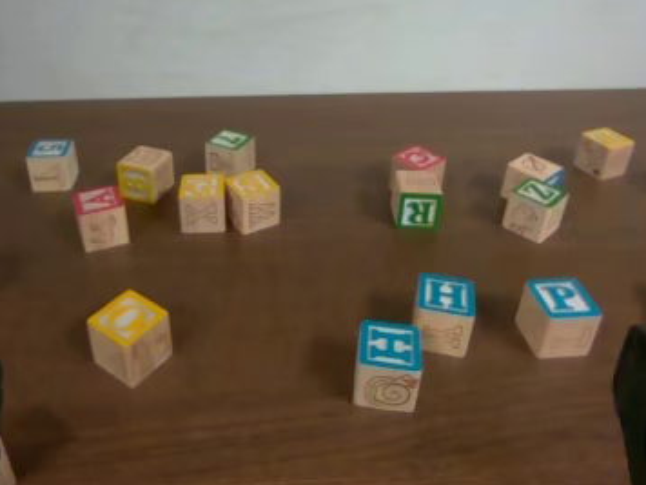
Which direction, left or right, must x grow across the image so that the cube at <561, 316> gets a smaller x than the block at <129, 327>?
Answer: left
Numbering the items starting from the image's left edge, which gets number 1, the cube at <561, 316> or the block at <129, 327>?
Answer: the block
